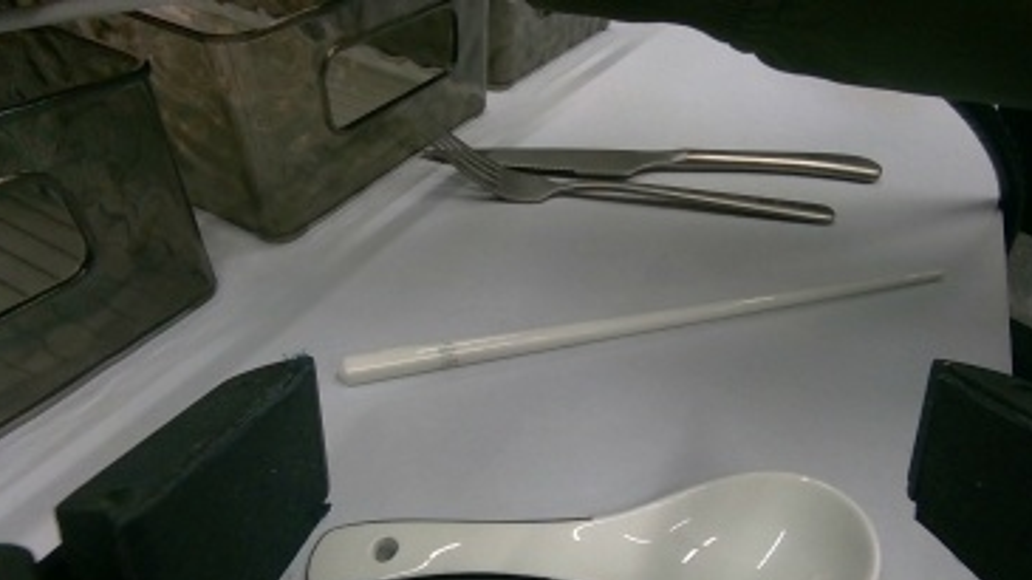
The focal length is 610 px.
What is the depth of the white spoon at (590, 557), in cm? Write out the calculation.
Actual size ≈ 13.3 cm
Edge pixels: (312, 557), (880, 557)
Size in pixels = 880 - 312 = 568 px
Depth = focal length · actual size / size in pixels = 610 · 13.3 / 568 = 14.3 cm
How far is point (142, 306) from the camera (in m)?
0.188
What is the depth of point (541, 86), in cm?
35.3
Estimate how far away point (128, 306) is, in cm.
18.4
